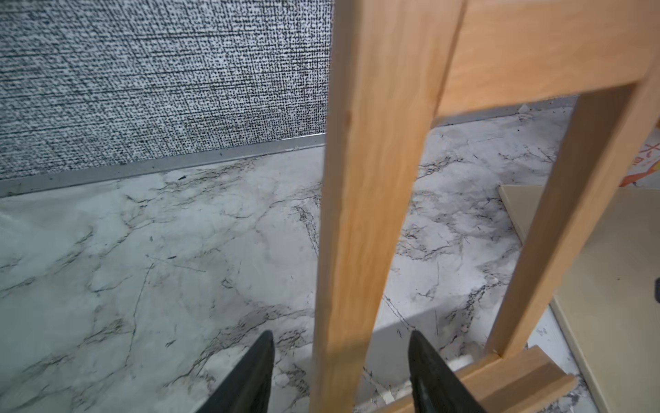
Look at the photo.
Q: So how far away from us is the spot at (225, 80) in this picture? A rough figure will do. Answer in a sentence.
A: It's about 261 mm away.
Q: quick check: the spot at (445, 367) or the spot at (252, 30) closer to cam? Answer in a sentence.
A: That's the spot at (445, 367).
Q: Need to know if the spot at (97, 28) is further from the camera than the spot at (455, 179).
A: no
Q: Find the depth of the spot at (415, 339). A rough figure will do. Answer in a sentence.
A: The depth is 91 mm.
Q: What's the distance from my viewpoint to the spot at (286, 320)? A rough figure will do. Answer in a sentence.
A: It's 204 mm away.
